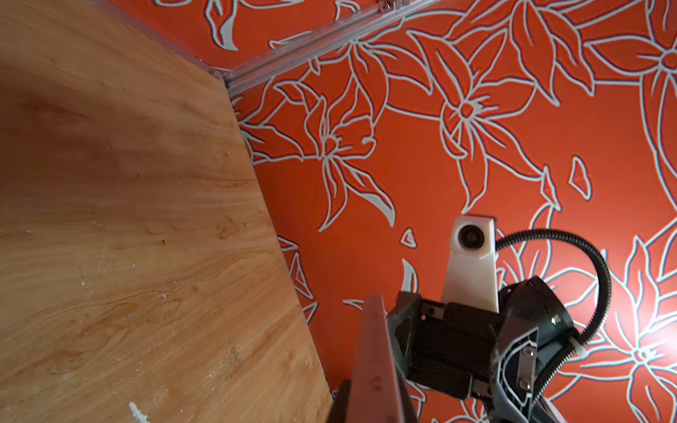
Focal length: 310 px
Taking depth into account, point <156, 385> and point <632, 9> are ninety-four centimetres apart.
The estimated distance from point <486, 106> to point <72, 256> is sixty-eight centimetres.
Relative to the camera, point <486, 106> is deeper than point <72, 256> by thirty-five centimetres.
